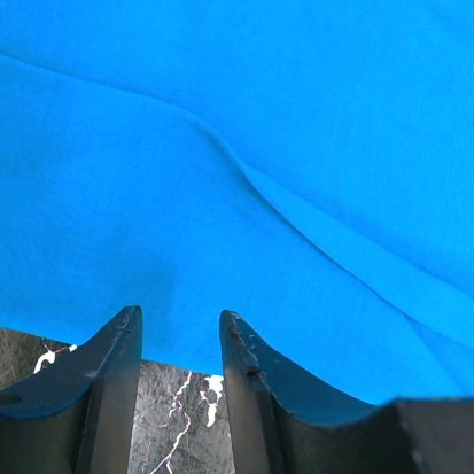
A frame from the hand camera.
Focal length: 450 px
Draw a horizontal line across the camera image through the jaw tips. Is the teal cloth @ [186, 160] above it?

yes

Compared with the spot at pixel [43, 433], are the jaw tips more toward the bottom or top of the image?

top

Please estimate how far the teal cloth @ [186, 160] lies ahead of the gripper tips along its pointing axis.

9 cm

